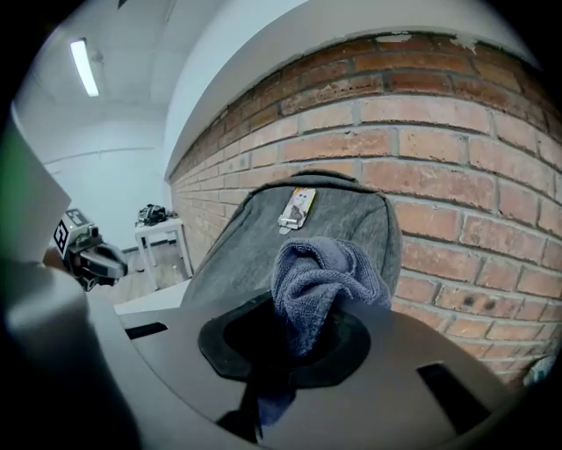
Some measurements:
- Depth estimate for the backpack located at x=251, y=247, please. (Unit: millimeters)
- It's 194 mm away.
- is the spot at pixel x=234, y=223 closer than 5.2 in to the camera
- nope
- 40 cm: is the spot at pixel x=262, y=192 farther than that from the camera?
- nope
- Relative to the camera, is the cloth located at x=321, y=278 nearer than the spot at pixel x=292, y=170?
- yep
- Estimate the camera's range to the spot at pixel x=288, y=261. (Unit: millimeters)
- 94 mm, roughly.
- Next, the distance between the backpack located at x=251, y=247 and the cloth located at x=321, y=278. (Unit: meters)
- Estimated: 0.137 m.
